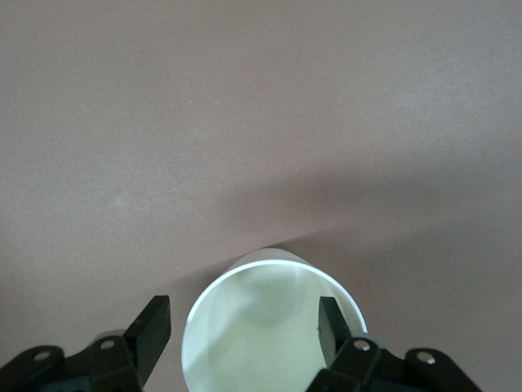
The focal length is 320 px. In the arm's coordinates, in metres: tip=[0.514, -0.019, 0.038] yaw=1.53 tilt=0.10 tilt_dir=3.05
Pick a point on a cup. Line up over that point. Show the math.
Cup: at (269, 344)
Going straight down, the gripper lands at: (247, 296)
Error right in the picture ≈ 0.013 m
Error up in the picture ≈ -0.025 m
Picture right, in the arm's axes = (cos(yaw), sin(yaw)) = (cos(1.53), sin(1.53)) = (0.041, 0.999)
Picture up, in the arm's axes = (-sin(yaw), cos(yaw)) = (-0.999, 0.041)
Move = error right × picture right + error up × picture up = 0.013 × (0.041, 0.999) + (-0.025) × (-0.999, 0.041) = (0.026, 0.012) m
Goal = tip + move = (0.514, -0.019) + (0.026, 0.012) = (0.540, -0.007) m
Distance to move = √(0.026² + 0.012²) = 0.029 m
Lined up to begin with (within 0.02 m)? 0.029 ≥ 0.02, so no
